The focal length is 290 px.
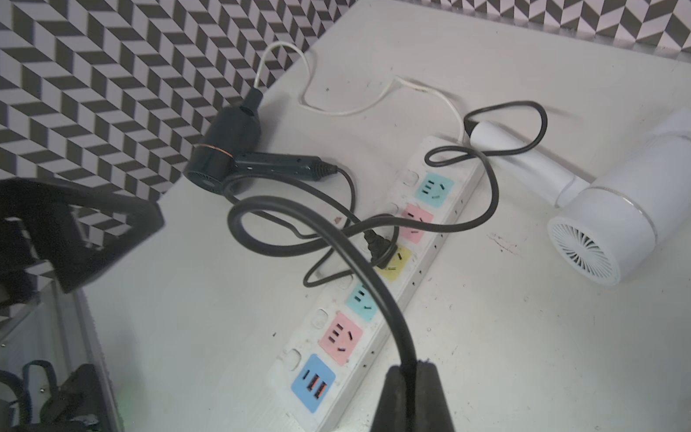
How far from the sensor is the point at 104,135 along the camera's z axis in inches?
20.27

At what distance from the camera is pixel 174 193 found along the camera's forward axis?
549 mm

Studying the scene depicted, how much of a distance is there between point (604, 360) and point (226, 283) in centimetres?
40.3

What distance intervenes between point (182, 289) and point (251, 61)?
402mm

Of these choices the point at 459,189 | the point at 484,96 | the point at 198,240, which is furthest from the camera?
the point at 198,240

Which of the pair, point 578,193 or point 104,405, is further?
point 104,405

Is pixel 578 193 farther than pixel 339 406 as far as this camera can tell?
No

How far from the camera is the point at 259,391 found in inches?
12.66

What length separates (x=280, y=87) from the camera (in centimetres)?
57.0

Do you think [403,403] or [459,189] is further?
[459,189]

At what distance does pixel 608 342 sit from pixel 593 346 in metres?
0.01

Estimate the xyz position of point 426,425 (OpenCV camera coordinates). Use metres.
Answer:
(0.019, 0.045, 0.066)

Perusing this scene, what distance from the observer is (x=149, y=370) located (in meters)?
0.39

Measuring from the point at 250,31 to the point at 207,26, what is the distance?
7.1 centimetres

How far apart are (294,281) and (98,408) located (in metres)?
0.26

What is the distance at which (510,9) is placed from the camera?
1.330 ft

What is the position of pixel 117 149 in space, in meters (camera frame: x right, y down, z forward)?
(-0.364, -0.101, 0.532)

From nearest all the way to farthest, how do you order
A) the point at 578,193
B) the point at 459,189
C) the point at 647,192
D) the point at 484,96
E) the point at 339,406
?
the point at 647,192 → the point at 578,193 → the point at 339,406 → the point at 459,189 → the point at 484,96

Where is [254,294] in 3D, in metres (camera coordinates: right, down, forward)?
(-0.107, 0.089, 0.378)

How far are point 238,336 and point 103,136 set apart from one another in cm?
38.4

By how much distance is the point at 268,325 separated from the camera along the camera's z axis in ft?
1.15

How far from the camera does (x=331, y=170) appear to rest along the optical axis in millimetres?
400

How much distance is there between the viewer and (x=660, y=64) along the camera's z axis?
28.5cm
